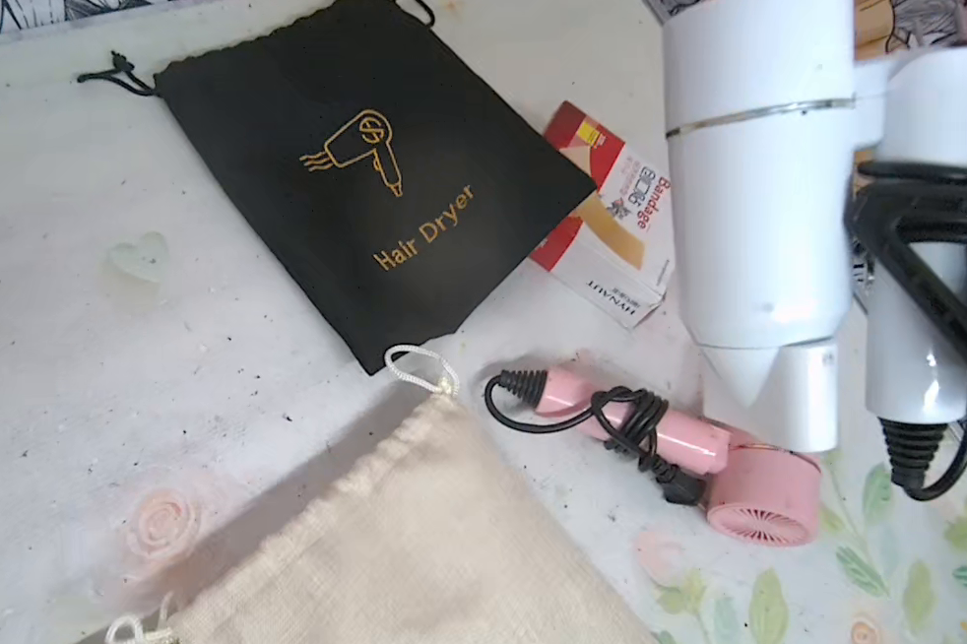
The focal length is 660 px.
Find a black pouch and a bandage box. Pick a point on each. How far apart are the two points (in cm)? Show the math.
Black pouch: at (375, 161), depth ≈ 48.0 cm
Bandage box: at (606, 252), depth ≈ 47.4 cm
Difference across the image ≈ 17.7 cm
Depth difference = 48.0 − 47.4 = 0.6 cm
Straight-line distance = √(difference across the image² + depth difference²) = √(17.7² + 0.6²) = 17.7 cm
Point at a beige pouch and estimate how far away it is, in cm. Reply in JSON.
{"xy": [421, 601], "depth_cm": 39.0}
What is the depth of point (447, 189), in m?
0.465
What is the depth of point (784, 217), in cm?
24.2
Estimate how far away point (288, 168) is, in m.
0.459
